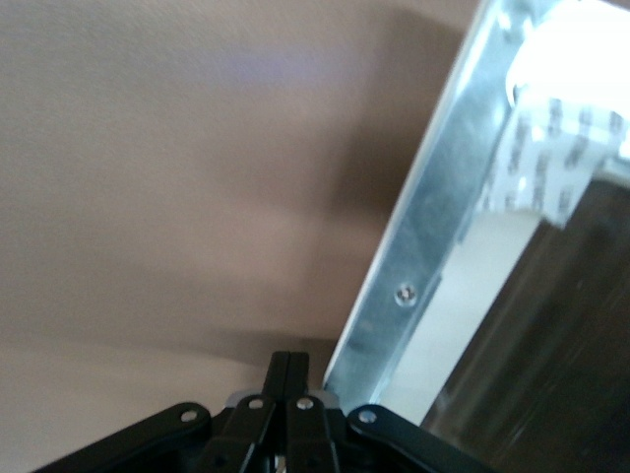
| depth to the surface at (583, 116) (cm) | 9.5 |
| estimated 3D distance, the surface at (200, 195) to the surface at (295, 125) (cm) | 4.4 |
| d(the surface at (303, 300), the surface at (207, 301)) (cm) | 4.1 |
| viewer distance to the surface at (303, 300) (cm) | 16.0 |
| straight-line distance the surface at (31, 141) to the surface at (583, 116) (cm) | 17.5 |
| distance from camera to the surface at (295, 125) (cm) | 13.3 |
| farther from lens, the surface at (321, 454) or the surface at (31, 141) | surface at (31, 141) |
